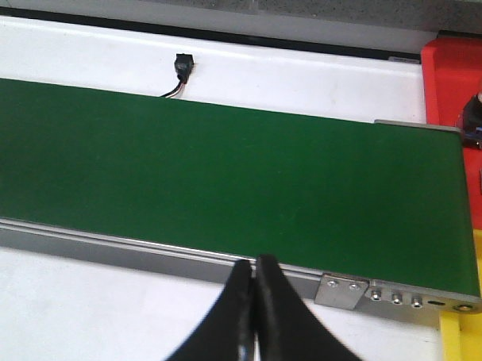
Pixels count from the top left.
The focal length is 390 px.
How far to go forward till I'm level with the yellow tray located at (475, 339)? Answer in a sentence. The yellow tray located at (475, 339) lies ahead of the gripper tips, along the gripper axis, by 15.3 centimetres.
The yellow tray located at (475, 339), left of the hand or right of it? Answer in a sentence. The lateral correction needed for the yellow tray located at (475, 339) is to the right.
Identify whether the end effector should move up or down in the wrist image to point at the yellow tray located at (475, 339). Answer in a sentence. From the wrist cam's viewpoint, getting the tool on the yellow tray located at (475, 339) means going down.
